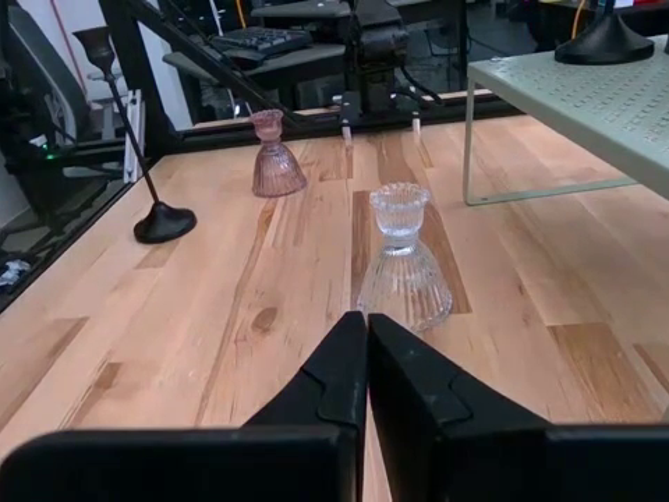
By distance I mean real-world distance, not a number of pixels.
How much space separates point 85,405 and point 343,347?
0.287 metres

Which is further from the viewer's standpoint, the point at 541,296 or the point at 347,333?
the point at 541,296

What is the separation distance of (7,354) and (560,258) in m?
0.456

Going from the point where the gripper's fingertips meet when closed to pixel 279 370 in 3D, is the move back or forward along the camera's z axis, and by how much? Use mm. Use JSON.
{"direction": "forward", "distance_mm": 198}

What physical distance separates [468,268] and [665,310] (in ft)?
0.448

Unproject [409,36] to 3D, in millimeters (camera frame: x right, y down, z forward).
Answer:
(111, -318, 672)

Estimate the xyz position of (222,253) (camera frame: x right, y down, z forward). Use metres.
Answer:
(-0.112, 0.002, 0.452)

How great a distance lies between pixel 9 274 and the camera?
17.82 inches

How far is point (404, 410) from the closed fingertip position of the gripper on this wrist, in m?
0.038

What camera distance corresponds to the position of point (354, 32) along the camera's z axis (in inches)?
25.44

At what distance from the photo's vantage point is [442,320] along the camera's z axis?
331mm

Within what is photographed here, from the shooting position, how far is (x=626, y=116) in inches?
9.49

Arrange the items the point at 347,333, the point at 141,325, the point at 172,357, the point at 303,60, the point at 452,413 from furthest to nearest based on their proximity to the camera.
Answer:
the point at 303,60
the point at 141,325
the point at 172,357
the point at 347,333
the point at 452,413

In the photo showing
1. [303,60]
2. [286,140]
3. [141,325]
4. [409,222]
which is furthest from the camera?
[303,60]

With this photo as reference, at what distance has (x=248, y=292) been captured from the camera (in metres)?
0.389

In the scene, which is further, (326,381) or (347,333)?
(347,333)

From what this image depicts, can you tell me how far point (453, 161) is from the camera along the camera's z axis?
58.3 centimetres

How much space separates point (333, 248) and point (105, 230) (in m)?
0.291

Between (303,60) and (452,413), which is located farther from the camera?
(303,60)

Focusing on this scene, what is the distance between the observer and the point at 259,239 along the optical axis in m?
0.468

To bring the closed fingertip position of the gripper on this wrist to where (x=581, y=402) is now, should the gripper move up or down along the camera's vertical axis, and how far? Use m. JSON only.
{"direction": "down", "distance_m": 0.067}

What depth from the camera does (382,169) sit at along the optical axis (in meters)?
0.586

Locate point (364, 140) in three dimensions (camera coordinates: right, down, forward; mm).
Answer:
(46, -170, 698)

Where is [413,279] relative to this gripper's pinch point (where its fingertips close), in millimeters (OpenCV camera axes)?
(48, 2, 218)

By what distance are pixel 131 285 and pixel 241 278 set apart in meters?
0.109

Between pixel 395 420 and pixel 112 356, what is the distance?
12.60 inches

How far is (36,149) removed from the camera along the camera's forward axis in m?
0.780
